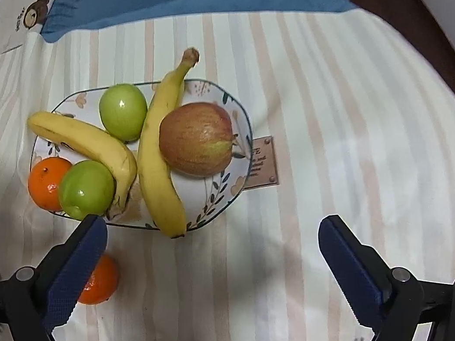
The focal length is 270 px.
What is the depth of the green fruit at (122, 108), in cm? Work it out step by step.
Real size: about 5.6 cm
Edges: (114, 136), (130, 84)
Size in the image = sqrt((130 - 114)^2 + (136 - 84)^2) = 54 px
Distance from the camera = focal length * real size / size in the image = 270 * 5.6 / 54 = 28.0 cm
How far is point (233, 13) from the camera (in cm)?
33.5
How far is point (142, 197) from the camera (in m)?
0.254
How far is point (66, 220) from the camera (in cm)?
26.2
